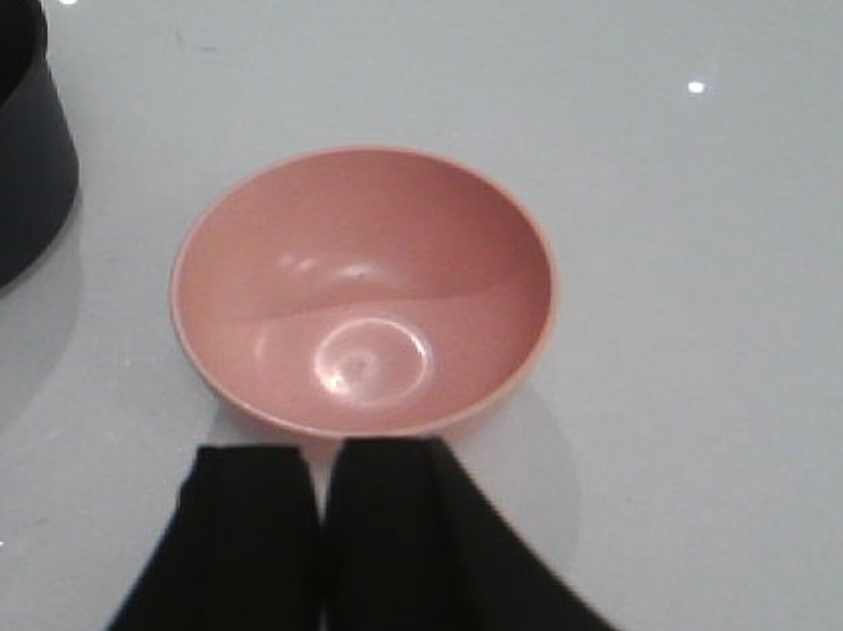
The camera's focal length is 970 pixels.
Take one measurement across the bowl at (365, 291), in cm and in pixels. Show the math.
Physical span ≈ 13.9 cm
Edges: (170, 300), (556, 283)
Span in pixels = √((556 − 170)² + (300 − 283)²) = 386 px
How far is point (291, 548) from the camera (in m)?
0.088
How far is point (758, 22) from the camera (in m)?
0.529
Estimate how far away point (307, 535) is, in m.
0.092
